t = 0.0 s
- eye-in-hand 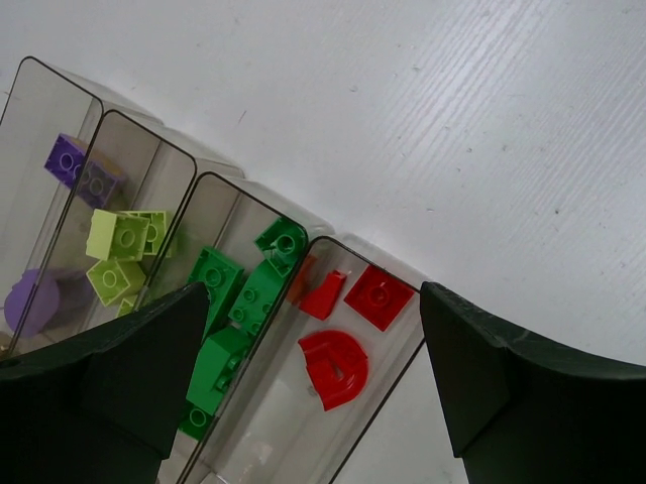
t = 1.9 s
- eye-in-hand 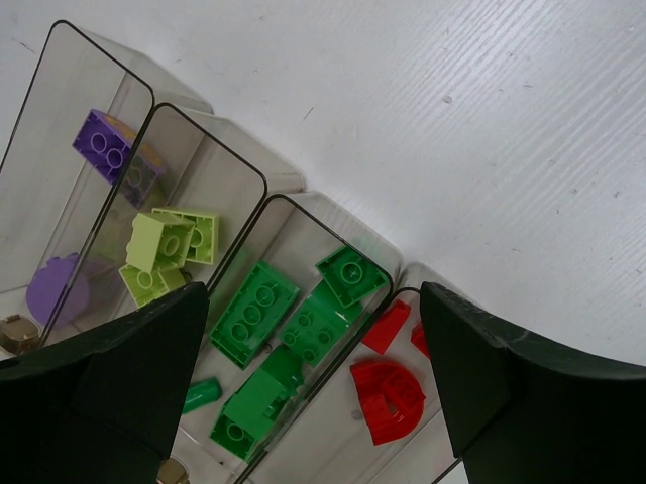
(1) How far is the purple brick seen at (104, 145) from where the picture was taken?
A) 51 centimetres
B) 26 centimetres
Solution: B)
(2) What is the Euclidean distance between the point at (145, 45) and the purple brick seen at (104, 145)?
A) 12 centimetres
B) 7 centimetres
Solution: B)
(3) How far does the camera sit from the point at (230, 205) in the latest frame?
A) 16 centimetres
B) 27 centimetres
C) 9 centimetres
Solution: B)
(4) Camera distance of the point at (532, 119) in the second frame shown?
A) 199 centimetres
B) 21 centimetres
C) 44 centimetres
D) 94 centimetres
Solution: B)
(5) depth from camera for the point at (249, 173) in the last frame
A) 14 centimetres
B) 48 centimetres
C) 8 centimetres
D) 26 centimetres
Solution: D)
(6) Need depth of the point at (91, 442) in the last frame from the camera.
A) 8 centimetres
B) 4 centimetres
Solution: A)
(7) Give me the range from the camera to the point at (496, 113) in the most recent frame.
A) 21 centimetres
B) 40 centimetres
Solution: A)
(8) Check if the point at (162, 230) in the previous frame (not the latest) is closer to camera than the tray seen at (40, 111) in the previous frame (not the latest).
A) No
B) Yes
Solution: B)
